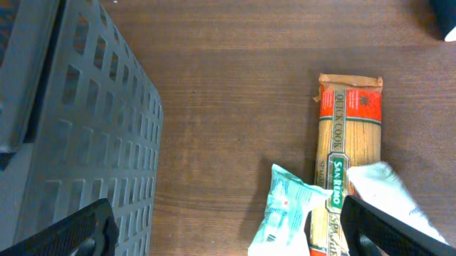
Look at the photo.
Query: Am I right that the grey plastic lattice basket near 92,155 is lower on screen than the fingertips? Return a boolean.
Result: False
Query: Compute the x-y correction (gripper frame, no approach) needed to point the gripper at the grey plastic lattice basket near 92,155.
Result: Left 10.1 centimeters, down 2.2 centimeters
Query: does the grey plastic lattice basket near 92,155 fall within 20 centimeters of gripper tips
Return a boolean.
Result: True
